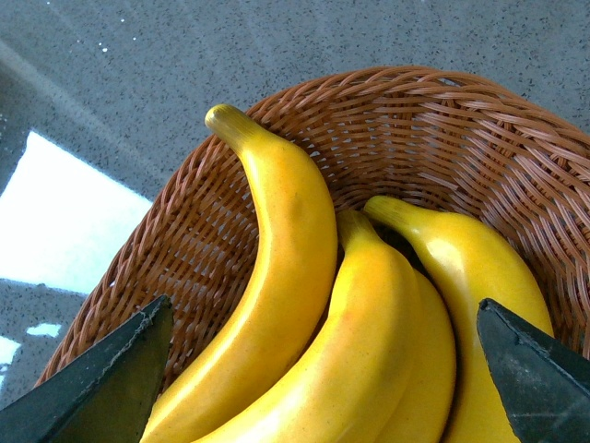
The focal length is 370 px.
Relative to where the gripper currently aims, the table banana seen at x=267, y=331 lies 1 in to the left and 2 in down.
